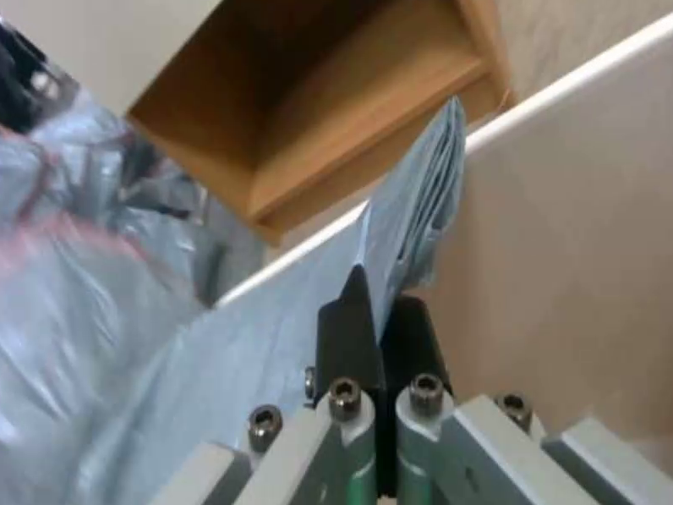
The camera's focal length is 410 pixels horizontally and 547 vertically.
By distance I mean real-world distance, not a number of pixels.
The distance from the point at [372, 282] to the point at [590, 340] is 16.7 centimeters.
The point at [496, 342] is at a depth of 23.5 centimeters.
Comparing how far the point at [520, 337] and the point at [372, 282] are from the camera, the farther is the point at [520, 337].
